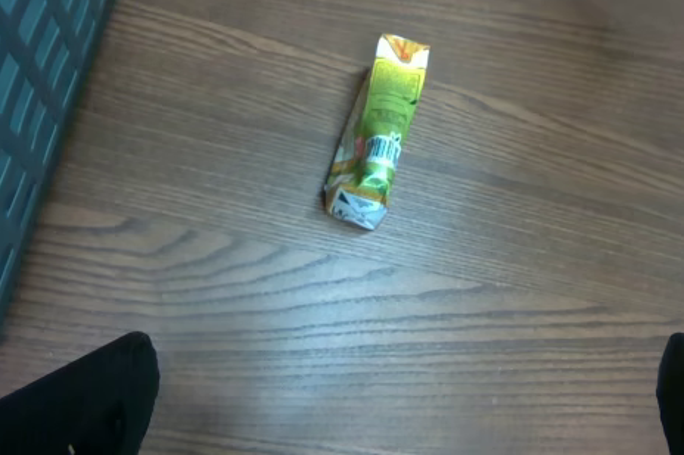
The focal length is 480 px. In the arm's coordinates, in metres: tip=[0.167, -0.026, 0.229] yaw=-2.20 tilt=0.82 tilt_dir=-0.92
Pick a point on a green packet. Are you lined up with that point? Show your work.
Green packet: at (360, 181)
Going straight down, the gripper lands at: (291, 351)
Gap right in the picture ≈ 0.031 m
Gap up in the picture ≈ 0.105 m
Picture right, in the arm's axes = (cos(yaw), sin(yaw)) = (cos(-2.20), sin(-2.20)) = (-0.589, -0.808)
Picture up, in the arm's axes = (-sin(yaw), cos(yaw)) = (0.808, -0.589)
Move = gap right * picture right + gap up * picture up = 0.031 * (-0.589, -0.808) + 0.105 * (0.808, -0.589) = (0.067, -0.087) m
New position = tip + move = (0.167, -0.026) + (0.067, -0.087) = (0.234, -0.113) m
Length of the move = sqrt(0.067^2 + (-0.087)^2) = 0.110 m
Lined up (within 0.02 m)? 0.110 >= 0.02, so no
